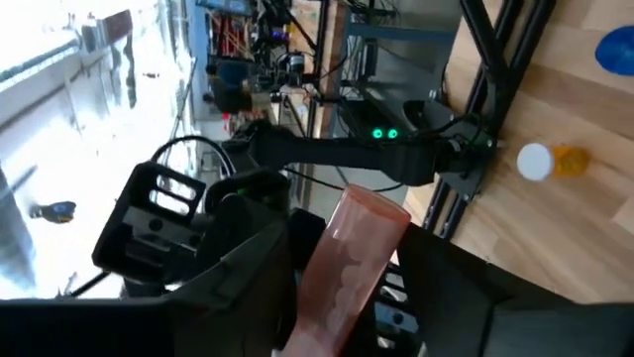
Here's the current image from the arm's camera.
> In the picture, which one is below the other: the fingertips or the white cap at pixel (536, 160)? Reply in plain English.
In the picture, the fingertips are below the white cap at pixel (536, 160).
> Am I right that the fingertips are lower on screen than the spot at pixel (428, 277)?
No.
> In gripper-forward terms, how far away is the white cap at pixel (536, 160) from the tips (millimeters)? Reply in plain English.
To be level with the white cap at pixel (536, 160), the gripper must still advance 284 millimeters.
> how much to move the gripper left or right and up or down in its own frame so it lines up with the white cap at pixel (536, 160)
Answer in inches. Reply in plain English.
To center the white cap at pixel (536, 160) on the tool axis, the gripper moves 10.2 inches right and 2.2 inches down.
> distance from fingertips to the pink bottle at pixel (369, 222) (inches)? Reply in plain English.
From the end effector fingertips to the pink bottle at pixel (369, 222) it is 0.6 inches.
